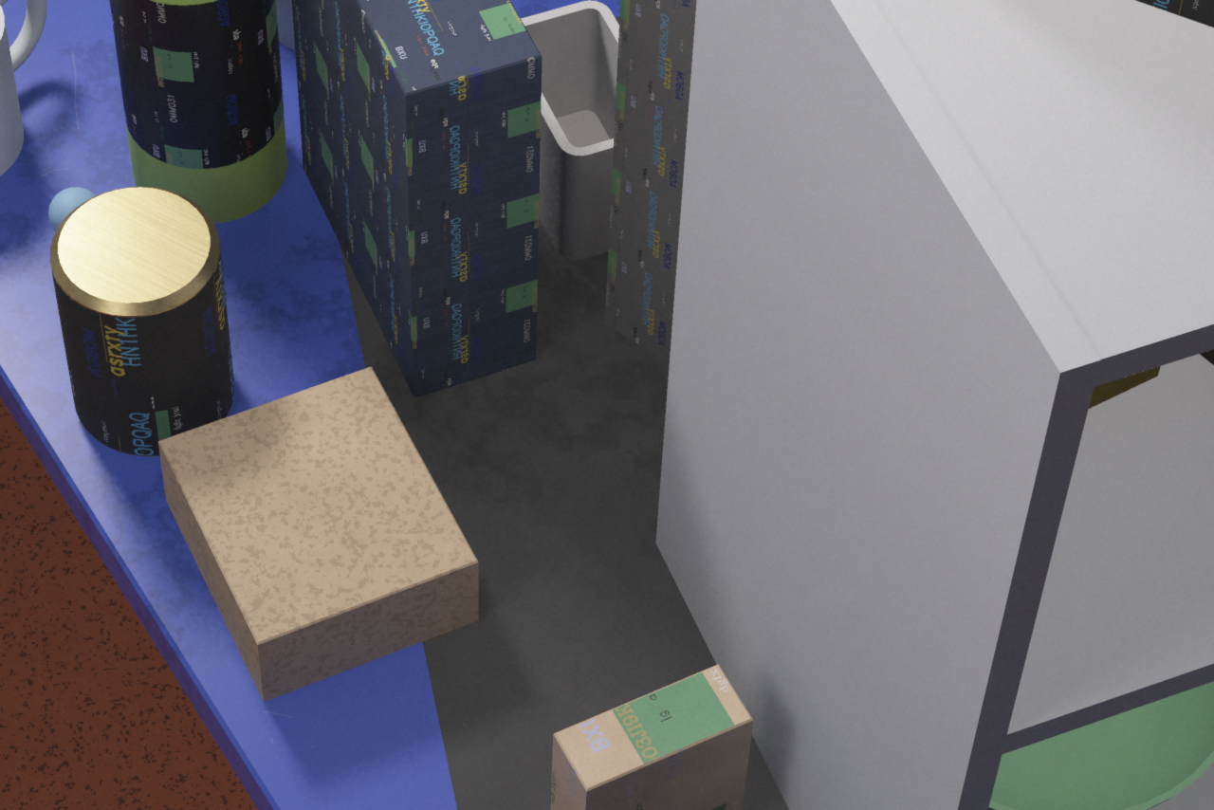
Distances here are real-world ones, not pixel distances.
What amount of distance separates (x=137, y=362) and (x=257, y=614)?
0.130 metres

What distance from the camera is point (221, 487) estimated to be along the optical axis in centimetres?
138.3

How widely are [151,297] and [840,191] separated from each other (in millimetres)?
406

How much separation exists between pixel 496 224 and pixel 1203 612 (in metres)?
0.399

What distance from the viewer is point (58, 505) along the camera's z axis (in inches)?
91.04

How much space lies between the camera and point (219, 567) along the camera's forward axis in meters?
1.359

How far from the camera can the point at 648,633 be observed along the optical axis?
4.593ft

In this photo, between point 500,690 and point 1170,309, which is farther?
point 500,690

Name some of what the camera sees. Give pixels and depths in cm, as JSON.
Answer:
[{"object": "can", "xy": [142, 317], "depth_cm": 136.6}]

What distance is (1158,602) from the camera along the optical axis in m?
1.145

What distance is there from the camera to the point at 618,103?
1382mm

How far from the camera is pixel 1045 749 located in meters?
1.349

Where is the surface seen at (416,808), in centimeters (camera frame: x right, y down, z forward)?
(-8.1, 17.1, 134.3)

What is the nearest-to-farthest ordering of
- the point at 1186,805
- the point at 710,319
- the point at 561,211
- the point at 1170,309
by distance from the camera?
the point at 1170,309 → the point at 710,319 → the point at 1186,805 → the point at 561,211

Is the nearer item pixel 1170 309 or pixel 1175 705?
pixel 1170 309

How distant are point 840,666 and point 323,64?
1.319 feet

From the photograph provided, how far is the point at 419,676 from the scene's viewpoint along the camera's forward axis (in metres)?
1.383

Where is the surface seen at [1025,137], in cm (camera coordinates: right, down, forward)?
(13.1, -8.4, 99.3)
